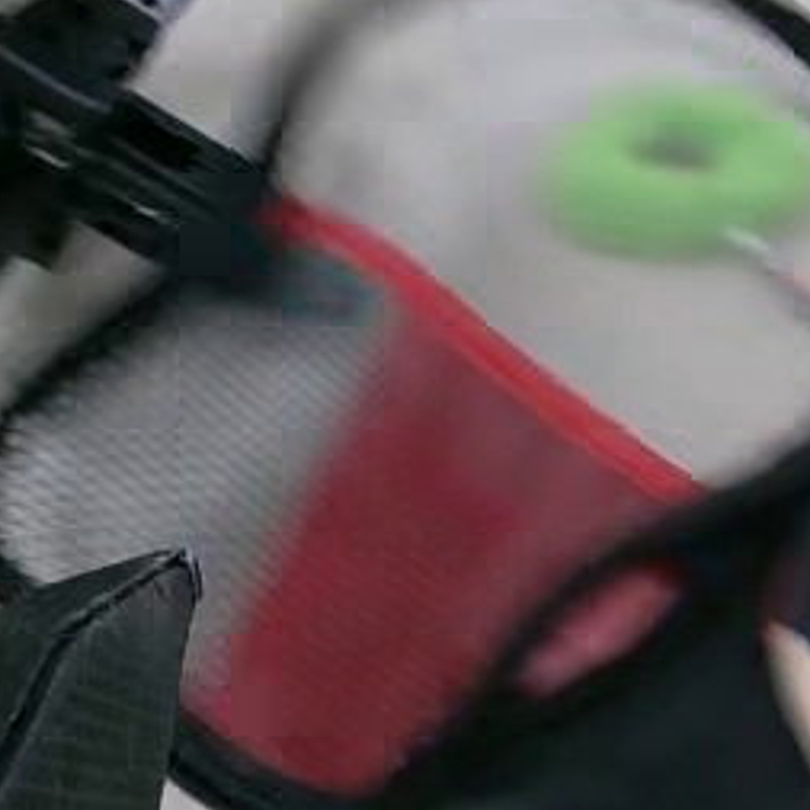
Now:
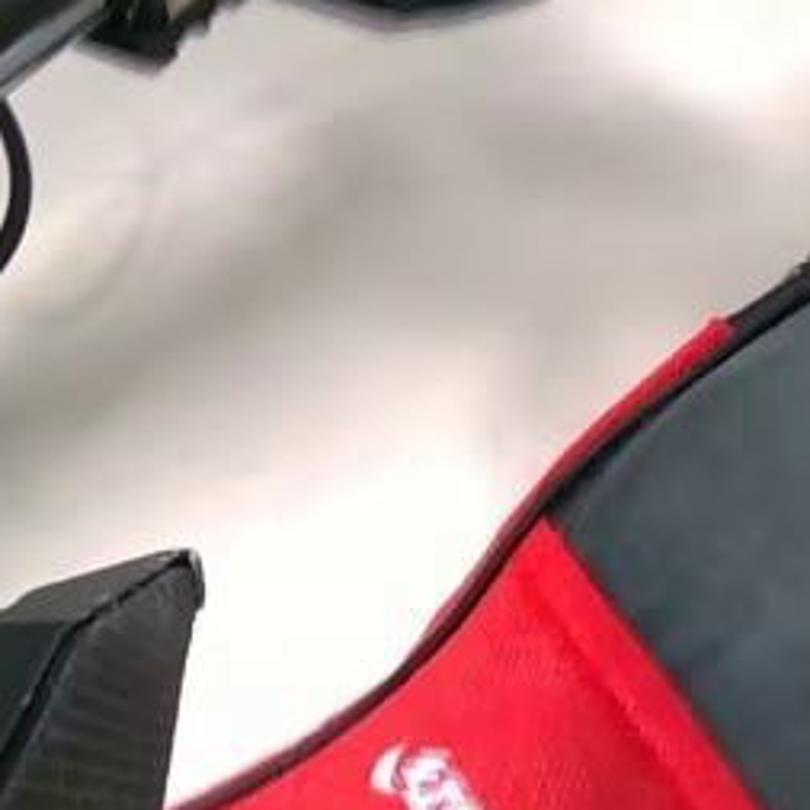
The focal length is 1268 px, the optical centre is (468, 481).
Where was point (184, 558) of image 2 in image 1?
on the gripper
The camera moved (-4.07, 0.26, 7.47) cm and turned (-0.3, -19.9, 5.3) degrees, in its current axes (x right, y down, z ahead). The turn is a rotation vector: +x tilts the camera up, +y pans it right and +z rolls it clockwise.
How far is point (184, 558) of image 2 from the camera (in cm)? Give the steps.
Same point in image 1: it moves with the camera, so can't triangulate
Depth ≈ 10.5 cm
